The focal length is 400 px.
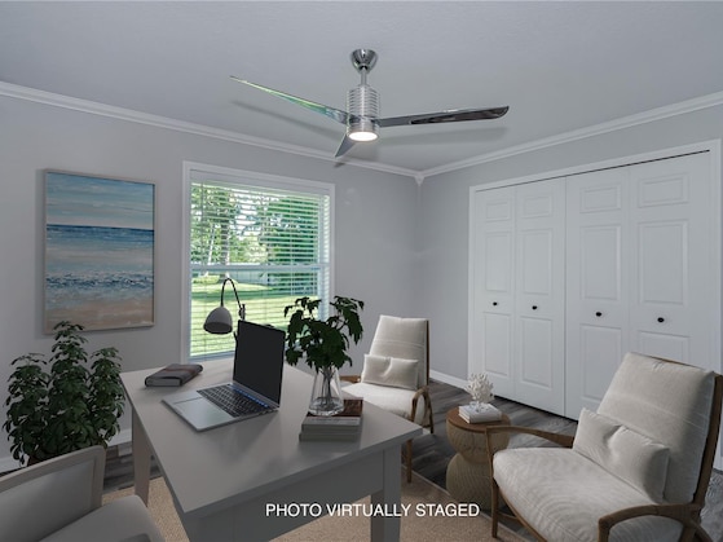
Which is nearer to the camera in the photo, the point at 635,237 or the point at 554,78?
the point at 554,78

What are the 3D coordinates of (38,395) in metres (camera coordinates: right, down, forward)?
(-1.86, 0.71, 2.36)

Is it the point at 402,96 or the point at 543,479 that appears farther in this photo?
the point at 402,96

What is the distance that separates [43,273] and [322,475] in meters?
2.73

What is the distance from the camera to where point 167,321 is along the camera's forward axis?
3.39 m

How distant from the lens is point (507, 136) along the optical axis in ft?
12.1

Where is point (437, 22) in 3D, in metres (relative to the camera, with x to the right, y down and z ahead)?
(0.38, -1.23, 1.97)

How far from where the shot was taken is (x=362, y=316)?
15.2 ft

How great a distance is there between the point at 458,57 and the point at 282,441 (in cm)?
220

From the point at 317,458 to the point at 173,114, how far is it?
3045 millimetres

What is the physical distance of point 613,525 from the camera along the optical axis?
4.69 ft

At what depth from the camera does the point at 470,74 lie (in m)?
2.50

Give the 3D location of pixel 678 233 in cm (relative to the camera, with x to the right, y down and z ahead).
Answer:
(240, -28, 297)

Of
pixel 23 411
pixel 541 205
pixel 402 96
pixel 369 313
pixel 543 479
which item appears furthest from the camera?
pixel 369 313

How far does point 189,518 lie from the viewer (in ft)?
3.22

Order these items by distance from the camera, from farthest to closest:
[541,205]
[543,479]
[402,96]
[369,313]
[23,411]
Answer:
[369,313] → [541,205] → [402,96] → [23,411] → [543,479]

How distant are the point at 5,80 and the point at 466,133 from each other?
11.3 feet

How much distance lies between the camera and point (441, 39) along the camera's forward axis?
83.4 inches

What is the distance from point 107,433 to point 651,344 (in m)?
3.93

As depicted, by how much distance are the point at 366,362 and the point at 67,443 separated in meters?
1.97

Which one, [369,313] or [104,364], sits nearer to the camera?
[104,364]

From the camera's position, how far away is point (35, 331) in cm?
289

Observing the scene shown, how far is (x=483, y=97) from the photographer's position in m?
2.85
